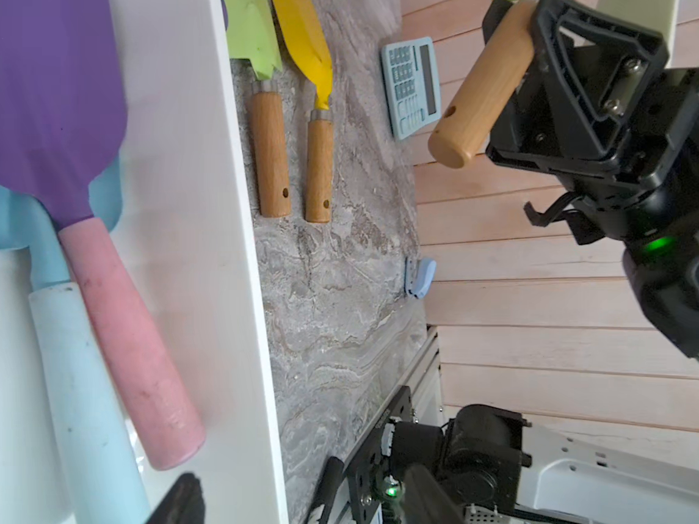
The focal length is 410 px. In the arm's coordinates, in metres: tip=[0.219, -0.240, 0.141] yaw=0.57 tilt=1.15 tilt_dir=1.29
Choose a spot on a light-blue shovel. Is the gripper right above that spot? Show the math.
Light-blue shovel: at (83, 419)
Where the gripper would land: (63, 435)
Offset right in the picture ≈ 0.004 m
Offset up in the picture ≈ 0.005 m
Picture right, in the arm's axes = (cos(yaw), sin(yaw)) = (cos(0.57), sin(0.57)) = (0.842, 0.540)
Picture up, in the arm's axes = (-sin(yaw), cos(yaw)) = (-0.540, 0.842)
Move = offset right * picture right + offset up * picture up = 0.004 * (0.842, 0.540) + 0.005 * (-0.540, 0.842) = (0.001, 0.006) m
Target = tip + move = (0.219, -0.240) + (0.001, 0.006) = (0.220, -0.234) m
Distance to move = sqrt(0.001^2 + 0.006^2) = 0.006 m
Lined up (within 0.02 m)? 0.006 < 0.02, so yes
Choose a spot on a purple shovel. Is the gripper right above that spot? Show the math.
Purple shovel: at (14, 70)
Where the gripper would land: (63, 435)
Offset right in the picture ≈ -0.027 m
Offset up in the picture ≈ 0.119 m
Picture right, in the arm's axes = (cos(yaw), sin(yaw)) = (cos(0.57), sin(0.57)) = (0.842, 0.540)
Picture up, in the arm's axes = (-sin(yaw), cos(yaw)) = (-0.540, 0.842)
Move = offset right * picture right + offset up * picture up = -0.027 * (0.842, 0.540) + 0.119 * (-0.540, 0.842) = (-0.087, 0.086) m
Target = tip + move = (0.219, -0.240) + (-0.087, 0.086) = (0.132, -0.154) m
Distance to move = sqrt((-0.087)^2 + 0.086^2) = 0.122 m
Lined up (within 0.02 m)? 0.122 >= 0.02, so no
